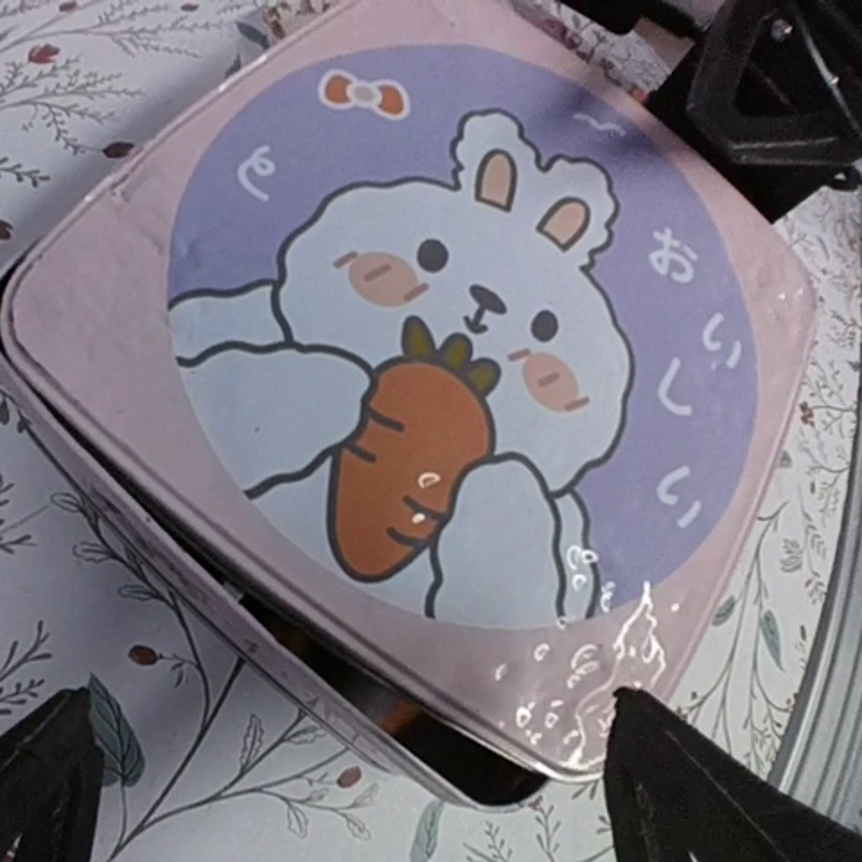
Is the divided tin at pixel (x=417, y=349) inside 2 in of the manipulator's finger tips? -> no
